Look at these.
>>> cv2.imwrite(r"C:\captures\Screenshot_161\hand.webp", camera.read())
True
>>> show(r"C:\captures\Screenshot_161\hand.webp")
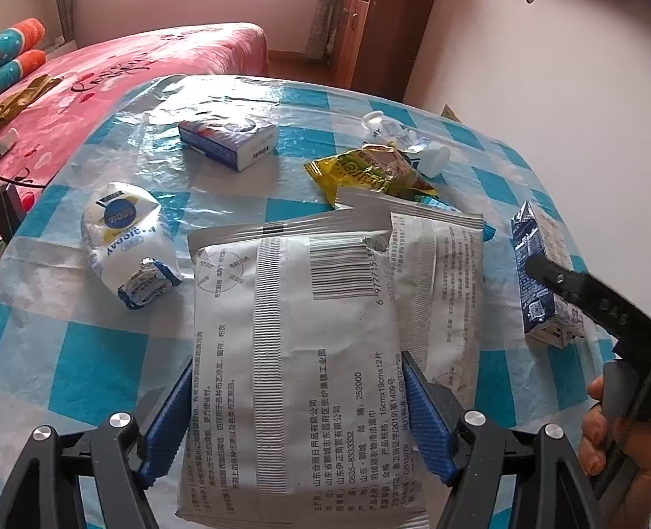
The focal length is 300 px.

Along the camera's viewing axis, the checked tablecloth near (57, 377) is 4.1 inches out.
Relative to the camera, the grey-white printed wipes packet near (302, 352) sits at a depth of 3.8 inches.
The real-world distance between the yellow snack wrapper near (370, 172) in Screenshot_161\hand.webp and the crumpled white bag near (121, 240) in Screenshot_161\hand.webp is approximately 6.7 inches.
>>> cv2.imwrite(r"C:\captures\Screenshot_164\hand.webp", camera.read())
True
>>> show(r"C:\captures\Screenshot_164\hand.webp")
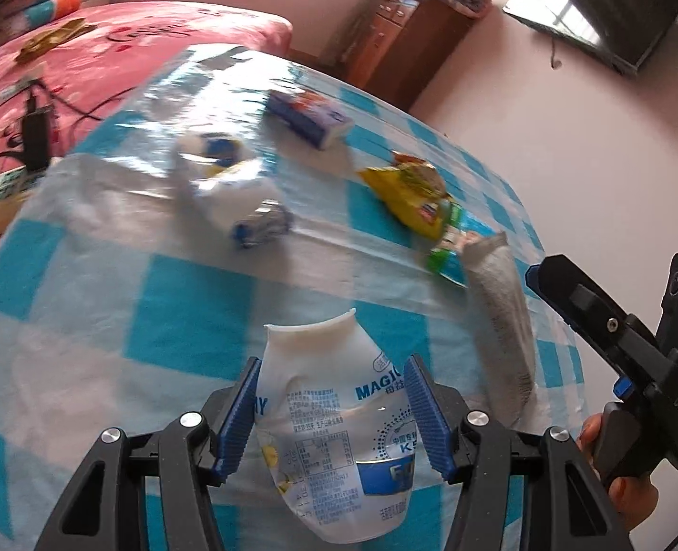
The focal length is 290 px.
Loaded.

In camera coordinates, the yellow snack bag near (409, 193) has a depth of 8.7 inches.
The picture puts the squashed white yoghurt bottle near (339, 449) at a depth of 3.6 inches.
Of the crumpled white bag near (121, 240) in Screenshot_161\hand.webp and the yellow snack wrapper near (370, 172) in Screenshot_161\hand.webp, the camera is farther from the yellow snack wrapper.
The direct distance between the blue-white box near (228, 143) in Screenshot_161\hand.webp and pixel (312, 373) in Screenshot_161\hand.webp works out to 7.2 inches.
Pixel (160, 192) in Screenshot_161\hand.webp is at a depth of 7.7 inches.
